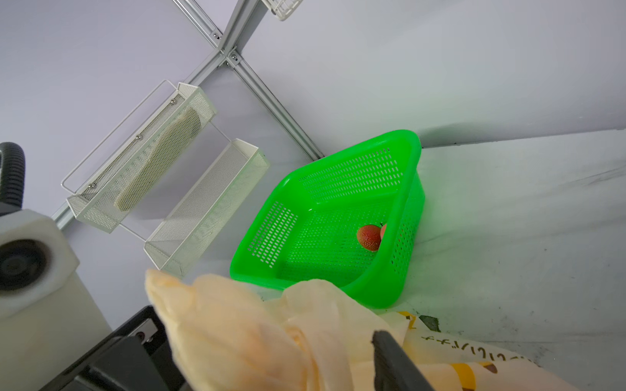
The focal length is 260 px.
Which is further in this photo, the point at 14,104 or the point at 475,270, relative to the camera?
the point at 14,104

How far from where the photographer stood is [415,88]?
43.7 cm

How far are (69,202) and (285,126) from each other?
21.07 inches

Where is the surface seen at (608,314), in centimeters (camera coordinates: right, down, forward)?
(23.2, 8.8, 21.3)

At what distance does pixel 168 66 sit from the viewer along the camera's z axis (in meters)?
0.625

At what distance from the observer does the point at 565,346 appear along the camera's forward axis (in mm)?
217

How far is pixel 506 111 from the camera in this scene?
375mm

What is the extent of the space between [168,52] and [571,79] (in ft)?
2.469

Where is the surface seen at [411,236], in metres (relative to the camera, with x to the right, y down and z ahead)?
(0.133, 0.052, 0.355)

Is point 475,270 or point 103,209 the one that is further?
point 103,209

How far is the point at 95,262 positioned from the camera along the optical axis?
22.34 inches

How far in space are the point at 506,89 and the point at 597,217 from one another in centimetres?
18.0

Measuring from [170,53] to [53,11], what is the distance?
0.219 meters

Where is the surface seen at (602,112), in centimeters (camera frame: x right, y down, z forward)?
(33.0, -8.9, 31.0)

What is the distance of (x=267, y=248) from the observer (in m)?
0.572

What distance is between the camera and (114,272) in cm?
58.8

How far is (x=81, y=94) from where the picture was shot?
543 millimetres

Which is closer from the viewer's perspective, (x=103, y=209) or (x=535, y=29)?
(x=535, y=29)

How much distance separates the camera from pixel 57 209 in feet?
1.748

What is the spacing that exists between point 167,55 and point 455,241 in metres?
0.719

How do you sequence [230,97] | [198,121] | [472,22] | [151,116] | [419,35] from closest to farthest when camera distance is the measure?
1. [472,22]
2. [419,35]
3. [198,121]
4. [151,116]
5. [230,97]

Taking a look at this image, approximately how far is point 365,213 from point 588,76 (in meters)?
0.317

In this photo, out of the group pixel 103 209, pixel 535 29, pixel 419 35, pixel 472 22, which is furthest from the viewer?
pixel 103 209
